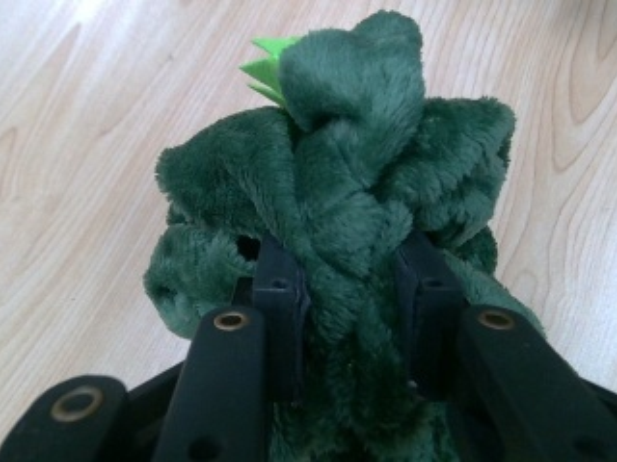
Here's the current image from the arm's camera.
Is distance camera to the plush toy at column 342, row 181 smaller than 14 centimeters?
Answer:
yes
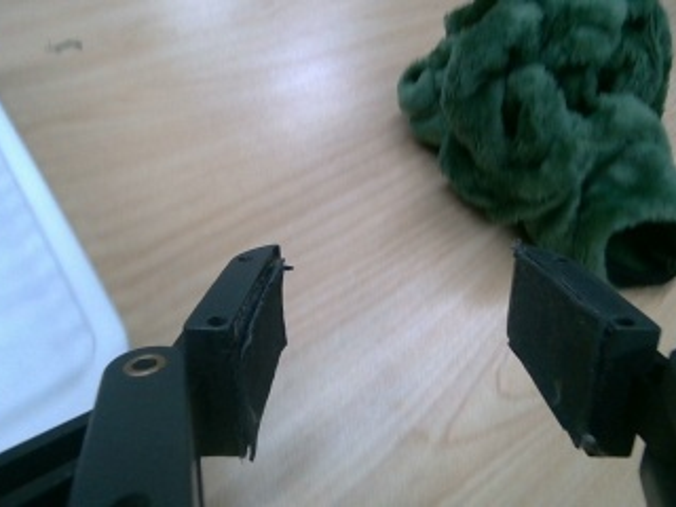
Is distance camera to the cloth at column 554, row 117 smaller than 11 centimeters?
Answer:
no
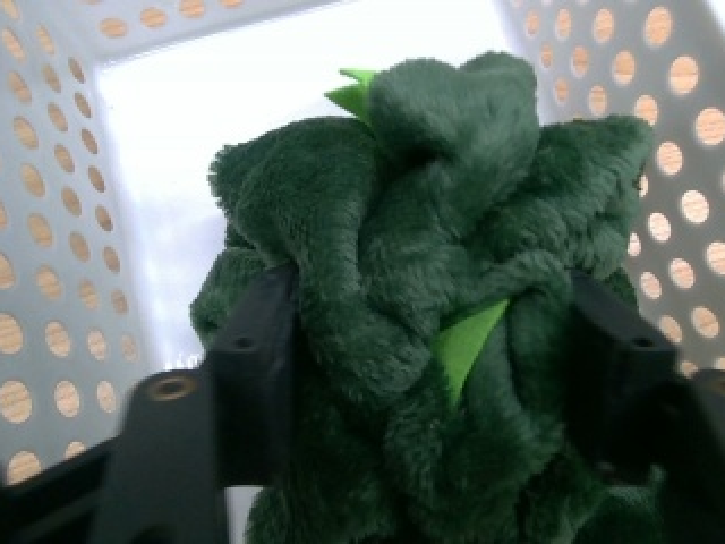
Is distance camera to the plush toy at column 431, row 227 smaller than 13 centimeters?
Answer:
yes
